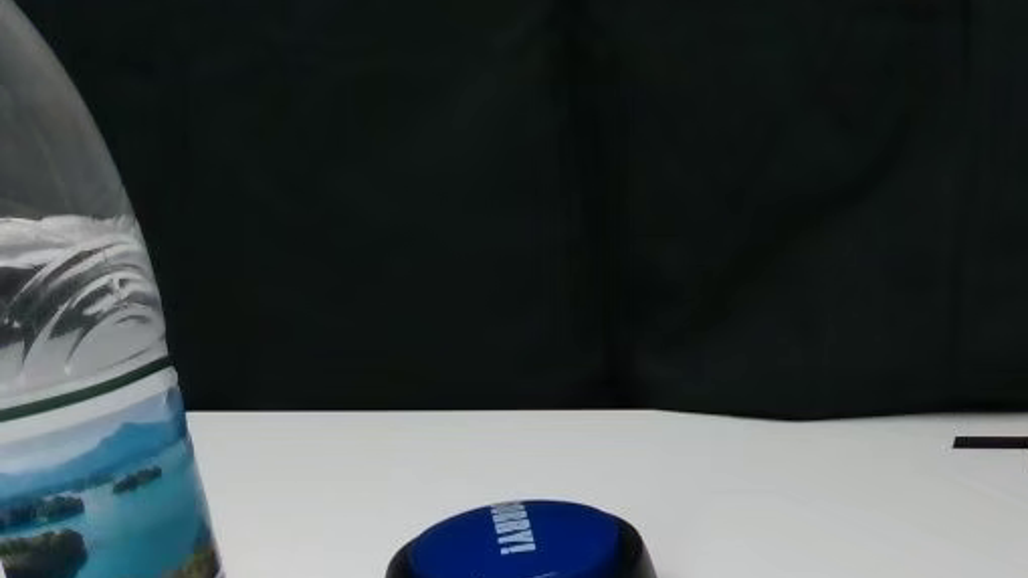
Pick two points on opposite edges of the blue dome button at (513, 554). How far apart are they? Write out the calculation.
True size ≈ 6.3 cm
Edge pixels: (408, 554), (617, 554)
Size in the image = 617 - 408 = 209 px
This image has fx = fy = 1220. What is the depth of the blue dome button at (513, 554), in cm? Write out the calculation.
Distance = focal length × true size / size in the image = 1220 × 6.3 / 209 = 36.8 cm
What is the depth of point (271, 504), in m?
0.518
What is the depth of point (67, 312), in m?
0.212
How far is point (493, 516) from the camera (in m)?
0.378
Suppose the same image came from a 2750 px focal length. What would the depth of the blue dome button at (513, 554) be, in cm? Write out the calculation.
Distance = focal length × true size / size in the image = 2750 × 6.3 / 209 = 82.9 cm
